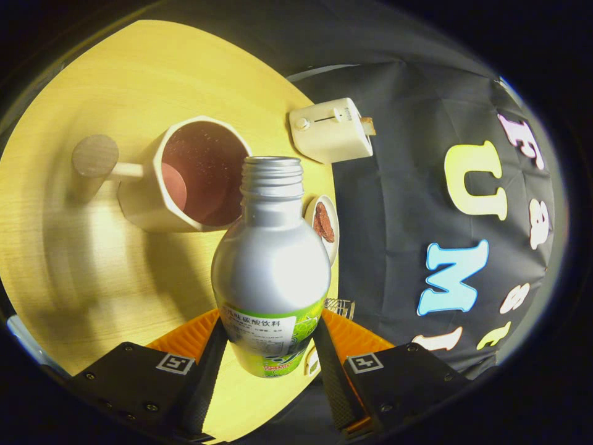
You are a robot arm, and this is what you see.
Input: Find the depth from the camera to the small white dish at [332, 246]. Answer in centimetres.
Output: 56.9 centimetres
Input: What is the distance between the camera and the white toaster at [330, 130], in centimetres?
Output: 42.1 centimetres
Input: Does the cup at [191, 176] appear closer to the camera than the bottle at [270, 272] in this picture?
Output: No
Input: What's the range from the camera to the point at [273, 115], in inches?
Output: 15.7 inches
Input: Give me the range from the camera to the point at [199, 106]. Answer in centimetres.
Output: 23.7 centimetres
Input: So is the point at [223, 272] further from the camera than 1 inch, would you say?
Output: Yes
